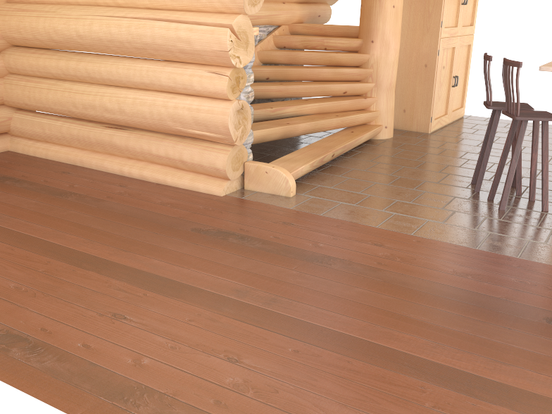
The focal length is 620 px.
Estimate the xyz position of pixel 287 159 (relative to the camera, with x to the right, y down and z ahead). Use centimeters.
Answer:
(12, -49, 644)

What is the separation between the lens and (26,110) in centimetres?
728

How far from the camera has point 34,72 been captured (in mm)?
6826

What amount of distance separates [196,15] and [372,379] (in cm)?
381

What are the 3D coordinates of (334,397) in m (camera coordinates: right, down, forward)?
(0.27, 0.89, 2.91)

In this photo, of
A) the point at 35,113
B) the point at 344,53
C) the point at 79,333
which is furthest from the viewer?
the point at 344,53

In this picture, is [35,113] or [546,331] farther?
[35,113]

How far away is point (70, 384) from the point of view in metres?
2.96

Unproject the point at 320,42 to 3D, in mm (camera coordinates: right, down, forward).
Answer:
(586, -2189, 8322)

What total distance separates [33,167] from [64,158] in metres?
0.35

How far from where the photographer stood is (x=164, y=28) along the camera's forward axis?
18.5 ft

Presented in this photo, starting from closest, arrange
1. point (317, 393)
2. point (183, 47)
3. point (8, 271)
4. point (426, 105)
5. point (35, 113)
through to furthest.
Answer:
point (317, 393)
point (8, 271)
point (183, 47)
point (35, 113)
point (426, 105)

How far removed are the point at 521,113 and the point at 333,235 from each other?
2.12m

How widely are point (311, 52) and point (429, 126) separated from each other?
6.80ft

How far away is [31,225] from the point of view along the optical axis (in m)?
4.96

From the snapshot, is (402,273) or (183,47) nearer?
(402,273)

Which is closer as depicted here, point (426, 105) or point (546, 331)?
point (546, 331)

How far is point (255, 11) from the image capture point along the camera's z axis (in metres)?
5.52

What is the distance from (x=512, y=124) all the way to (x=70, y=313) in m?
4.15

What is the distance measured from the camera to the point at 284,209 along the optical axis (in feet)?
18.1

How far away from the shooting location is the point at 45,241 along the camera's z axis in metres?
4.66

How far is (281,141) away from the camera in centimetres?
819

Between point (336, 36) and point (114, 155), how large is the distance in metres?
3.66
